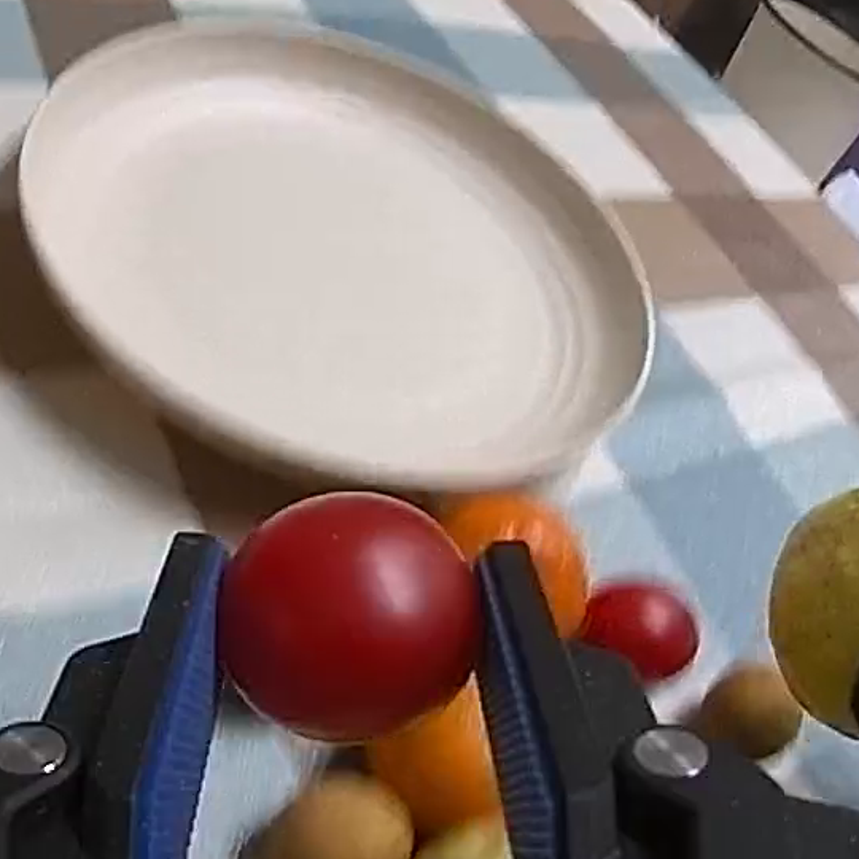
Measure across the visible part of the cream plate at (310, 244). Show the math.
Real size ≈ 19.1 cm
Edges: (31, 123), (636, 396)
Apparent size = √((636 - 31)² + (396 - 123)²) = 664 px
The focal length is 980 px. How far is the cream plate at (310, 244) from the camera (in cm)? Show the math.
Distance from the camera = focal length · real size / apparent size = 980 · 19.1 / 664 = 28.2 cm
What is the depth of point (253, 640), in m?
0.107
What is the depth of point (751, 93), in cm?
131.1
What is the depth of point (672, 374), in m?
0.326
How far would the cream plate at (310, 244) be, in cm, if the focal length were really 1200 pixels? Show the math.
Distance from the camera = focal length · real size / apparent size = 1200 · 19.1 / 664 = 34.5 cm
